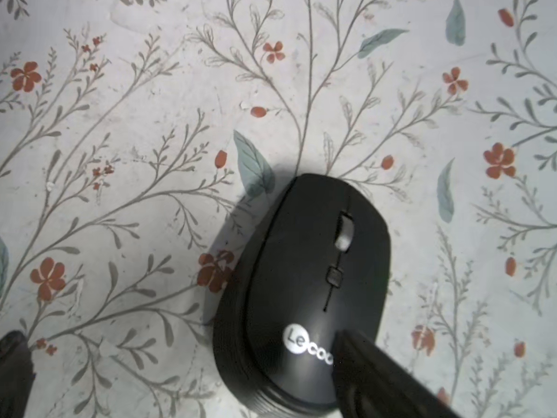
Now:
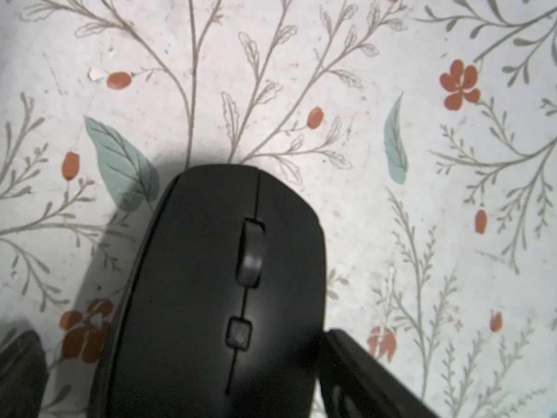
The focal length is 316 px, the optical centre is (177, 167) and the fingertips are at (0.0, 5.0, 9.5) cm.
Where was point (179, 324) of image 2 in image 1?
[294, 262]
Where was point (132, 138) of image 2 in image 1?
[261, 149]
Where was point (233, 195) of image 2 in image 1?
[333, 195]
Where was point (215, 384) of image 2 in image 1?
[317, 303]
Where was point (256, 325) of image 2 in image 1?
[346, 275]
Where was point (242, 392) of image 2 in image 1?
[334, 312]
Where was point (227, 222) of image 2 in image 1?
[329, 210]
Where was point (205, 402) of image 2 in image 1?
[310, 313]
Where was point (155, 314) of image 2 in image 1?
[279, 253]
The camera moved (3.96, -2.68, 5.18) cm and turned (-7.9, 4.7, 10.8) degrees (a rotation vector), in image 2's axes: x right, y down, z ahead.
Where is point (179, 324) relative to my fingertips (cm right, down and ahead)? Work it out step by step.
Same point in image 1: (294, 262)
Lens distortion: small
Corrected for the turn = (294, 262) rotated by (7.9, -4.7, -10.8) degrees = (274, 195)
Disparity in y = 195 - 324 = -129 px
Pixels from centre = 195 - 167 = 28 px
Depth = (focal length * move down - pixels from centre * move ahead) / disparity = (316 * (-2.68) - 28 * 5.18) / (-129) = (-846.88 - 145.04) / (-129) = -991.92 / (-129) = 7.7 cm
Right of the camera: about 0.0 cm
Down from the camera: about 3.6 cm
Offset = (right, down, depth) - fingertips = (0.0, 3.6, 7.7) - (0.0, 5.0, 9.5) = (0.0, -1.4, -1.8) cm
Would the fingertips close on that exact spot? no
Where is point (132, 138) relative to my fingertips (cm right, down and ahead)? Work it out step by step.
Same point in image 1: (261, 149)
Lens distortion: small
Corrected for the turn = (261, 149) rotated by (7.9, -4.7, -10.8) degrees = (226, 92)
Disparity in x = 226 - 132 = 94 px
Pixels from centre = 226 - 177 = 49 px
Depth = (focal length * move right - pixels from centre * move ahead) / disparity = (316 * 3.96 - 49 * 5.18) / 94 = (1251.36 - 253.82) / 94 = 997.54 / 94 = 10.6 cm
Right of the camera = (x - centre x) * depth / focal length = (132 - 177) * 10.6 / 316 = -1.5 cm
Down from the camera = (y - centre y) * depth / focal length = (138 - 167) * 10.6 / 316 = -1.0 cm
Offset = (right, down, depth) - fingertips = (-1.5, -1.0, 10.6) - (0.0, 5.0, 9.5) = (-1.5, -6.0, 1.1) cm
Would the fingertips close on that exact spot? no
